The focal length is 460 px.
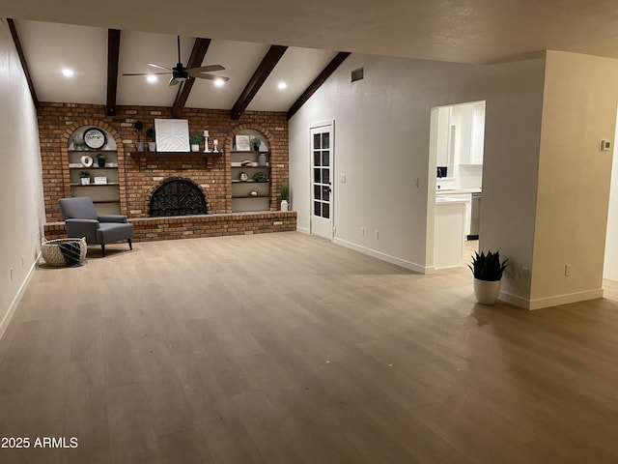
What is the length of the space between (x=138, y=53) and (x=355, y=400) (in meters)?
5.75

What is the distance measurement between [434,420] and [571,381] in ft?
3.45

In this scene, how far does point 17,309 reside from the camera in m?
4.21

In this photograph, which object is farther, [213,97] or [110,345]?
[213,97]

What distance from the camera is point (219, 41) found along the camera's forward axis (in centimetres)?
630

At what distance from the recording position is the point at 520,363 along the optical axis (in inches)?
121

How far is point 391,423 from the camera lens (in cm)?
238

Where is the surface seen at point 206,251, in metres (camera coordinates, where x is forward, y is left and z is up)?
(7.00, 1.56, -0.30)

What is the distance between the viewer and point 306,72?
749 cm

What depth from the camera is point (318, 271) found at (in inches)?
223

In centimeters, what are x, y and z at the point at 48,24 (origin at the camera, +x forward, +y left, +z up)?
(541, 305, 243)

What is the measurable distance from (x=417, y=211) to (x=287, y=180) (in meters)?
4.28

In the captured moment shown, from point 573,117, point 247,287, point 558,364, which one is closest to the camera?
point 558,364

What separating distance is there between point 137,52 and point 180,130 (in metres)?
2.14

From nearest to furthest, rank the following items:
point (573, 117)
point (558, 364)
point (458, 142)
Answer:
point (558, 364) < point (573, 117) < point (458, 142)

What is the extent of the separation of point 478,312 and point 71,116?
711 cm

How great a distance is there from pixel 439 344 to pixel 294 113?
21.2ft

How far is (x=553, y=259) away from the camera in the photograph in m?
4.22

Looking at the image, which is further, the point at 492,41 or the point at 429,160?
the point at 429,160

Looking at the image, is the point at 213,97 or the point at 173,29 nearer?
the point at 173,29

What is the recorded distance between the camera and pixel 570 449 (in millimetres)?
2164

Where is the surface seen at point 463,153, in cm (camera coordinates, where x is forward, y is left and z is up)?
(780, -260, 133)

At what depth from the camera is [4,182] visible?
4.12 m
